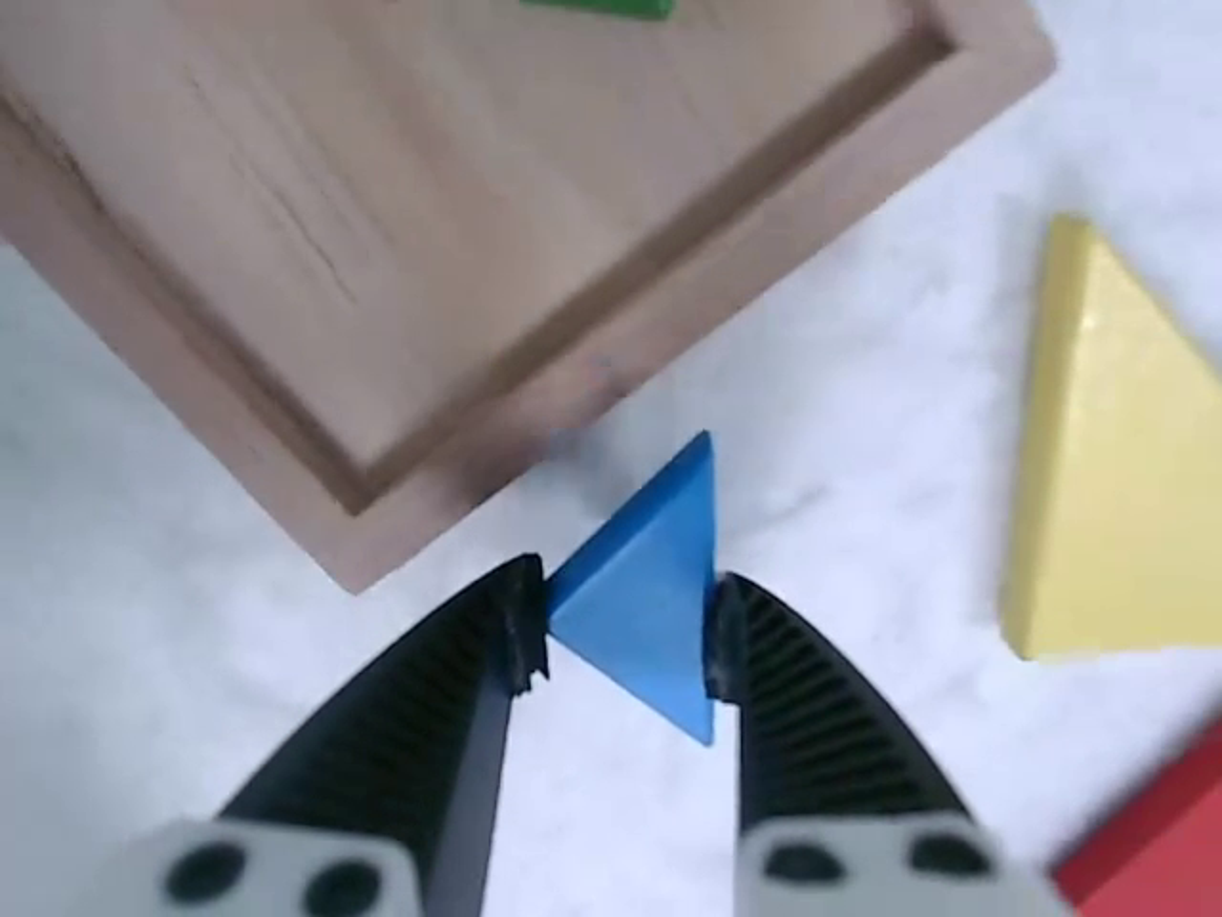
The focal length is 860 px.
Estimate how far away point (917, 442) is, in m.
0.16
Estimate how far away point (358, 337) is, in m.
0.14
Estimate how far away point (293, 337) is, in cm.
14.1
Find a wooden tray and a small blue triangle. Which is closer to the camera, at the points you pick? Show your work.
Wooden tray: pixel (287, 447), depth ~ 14.4 cm
Small blue triangle: pixel (644, 572), depth ~ 12.2 cm
Comparison: 12.2 < 14.4
Closer to the camera: small blue triangle
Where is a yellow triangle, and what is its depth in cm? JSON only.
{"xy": [1117, 480], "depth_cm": 14.9}
